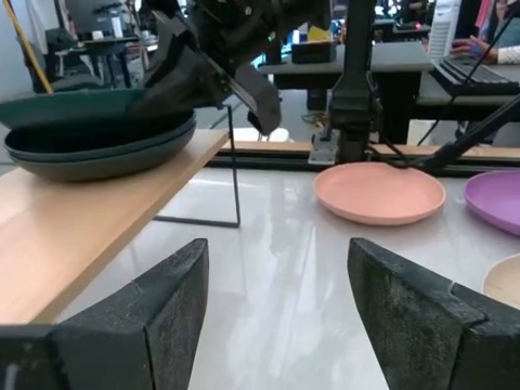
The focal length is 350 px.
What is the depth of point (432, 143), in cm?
88.1
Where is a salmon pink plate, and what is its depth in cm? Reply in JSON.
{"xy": [376, 194], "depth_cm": 56.1}
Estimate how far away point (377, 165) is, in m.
0.625
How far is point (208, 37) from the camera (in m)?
0.295
